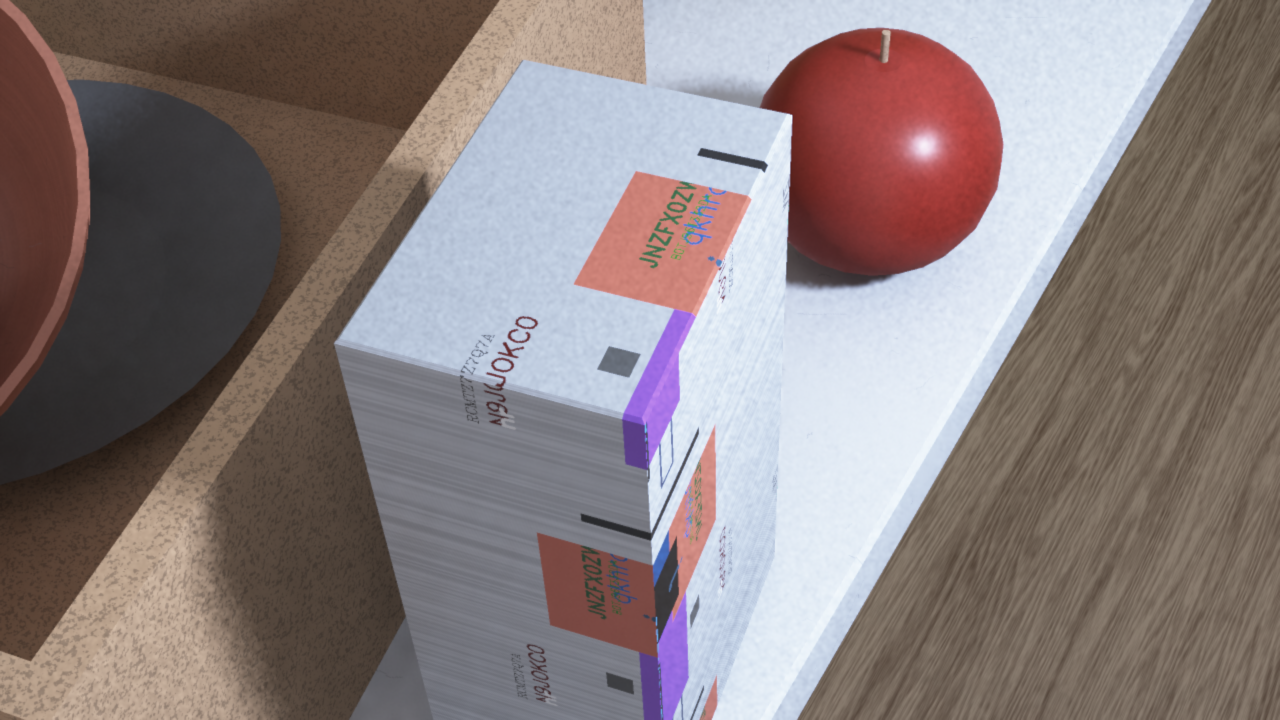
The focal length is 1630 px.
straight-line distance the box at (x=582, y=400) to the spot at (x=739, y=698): 16.6 cm
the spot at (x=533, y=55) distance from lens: 43.7 cm
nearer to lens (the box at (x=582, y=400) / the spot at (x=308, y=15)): The box at (x=582, y=400)
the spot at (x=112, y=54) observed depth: 60.9 cm
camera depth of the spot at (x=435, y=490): 32.4 cm
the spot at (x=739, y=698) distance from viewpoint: 42.7 cm
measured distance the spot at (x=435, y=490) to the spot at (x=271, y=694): 8.8 cm
